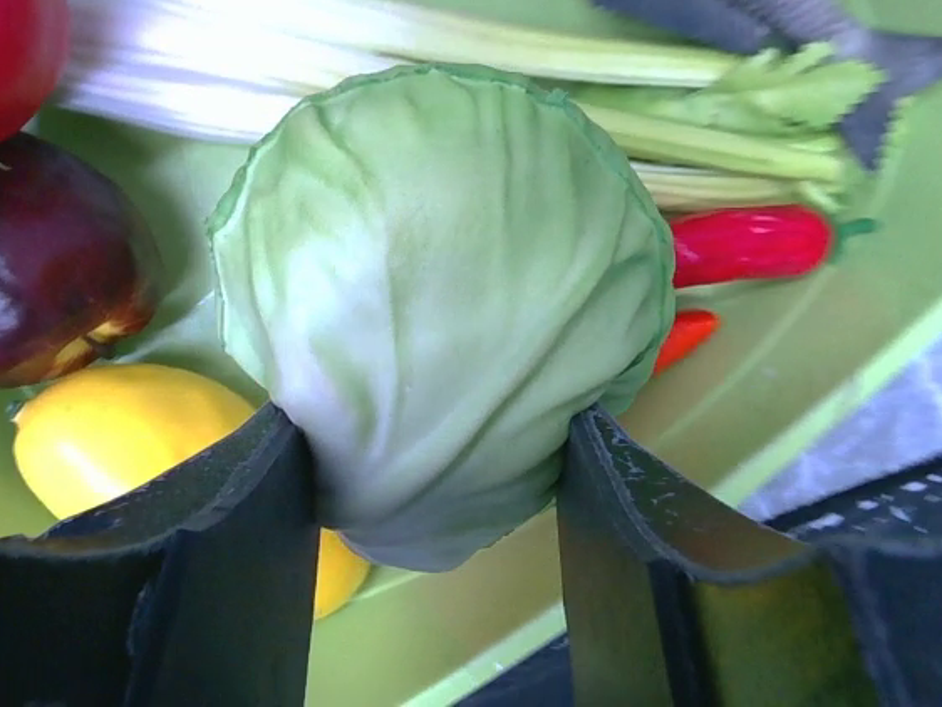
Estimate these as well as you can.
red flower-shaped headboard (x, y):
red flower-shaped headboard not visible
